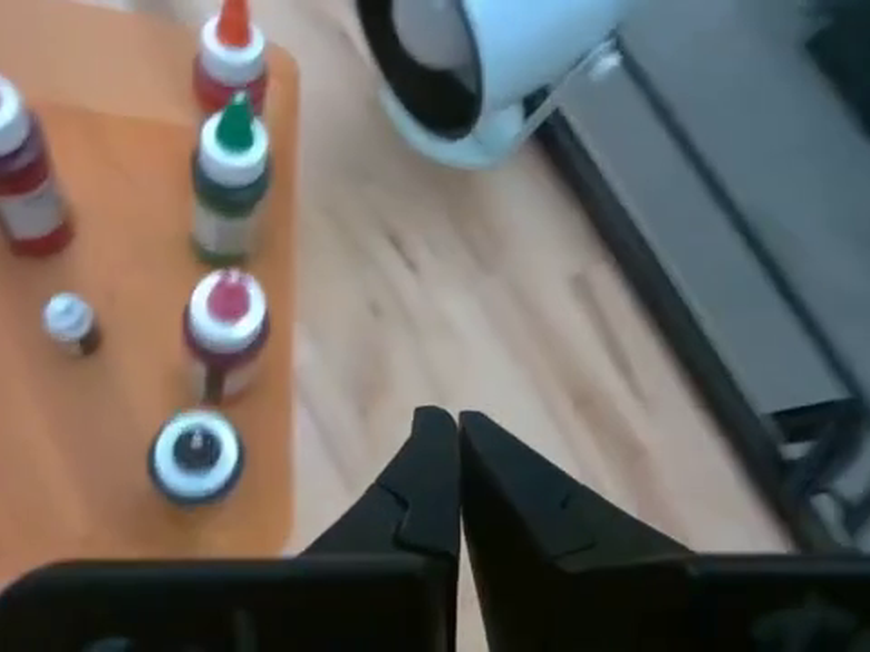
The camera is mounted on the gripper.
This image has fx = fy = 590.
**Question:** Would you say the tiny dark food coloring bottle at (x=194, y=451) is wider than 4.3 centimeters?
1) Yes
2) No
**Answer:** 2)

